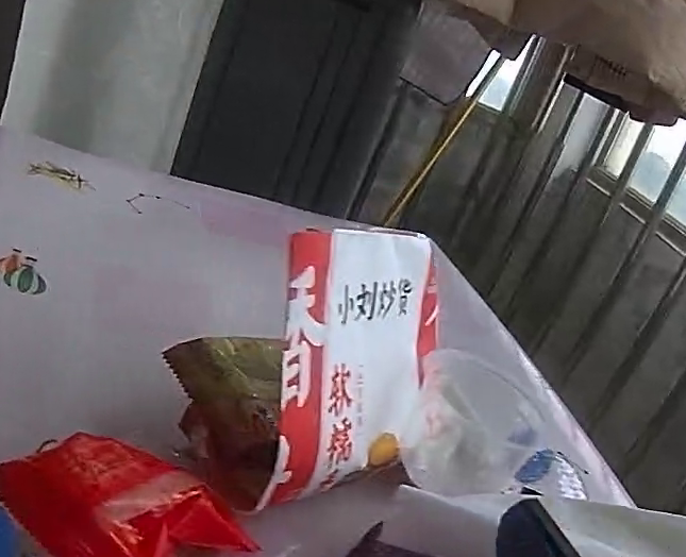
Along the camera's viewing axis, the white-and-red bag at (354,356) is 281 mm out.
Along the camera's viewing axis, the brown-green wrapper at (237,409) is 285 mm out.
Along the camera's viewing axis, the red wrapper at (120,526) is 193 mm out.
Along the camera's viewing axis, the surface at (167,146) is 984 mm out.
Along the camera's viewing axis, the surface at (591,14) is 836 mm out.
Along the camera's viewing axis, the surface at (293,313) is 241 mm out.
